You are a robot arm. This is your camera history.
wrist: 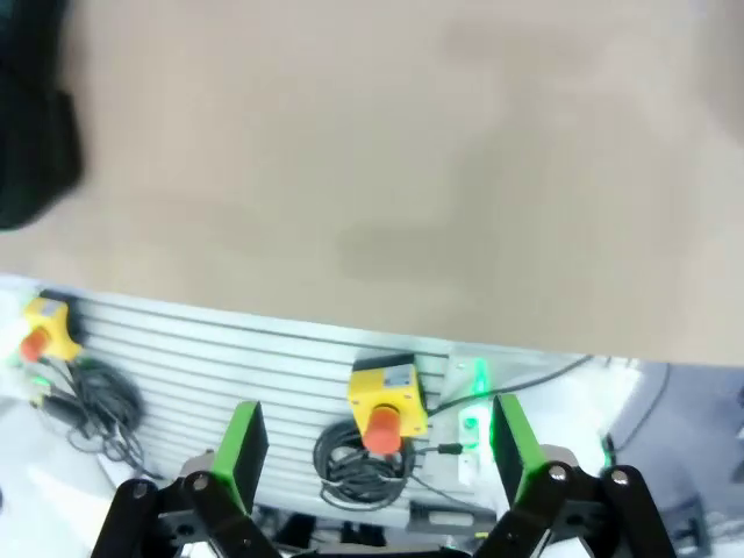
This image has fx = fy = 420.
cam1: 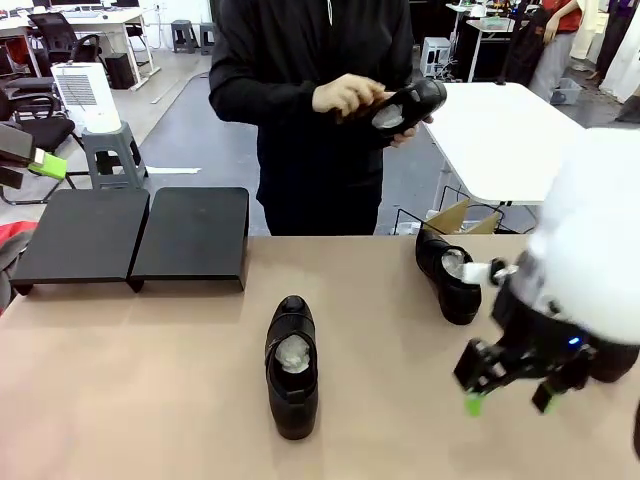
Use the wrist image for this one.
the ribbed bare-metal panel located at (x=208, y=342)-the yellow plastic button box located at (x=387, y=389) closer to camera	the yellow plastic button box
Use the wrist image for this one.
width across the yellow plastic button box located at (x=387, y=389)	3.1 in
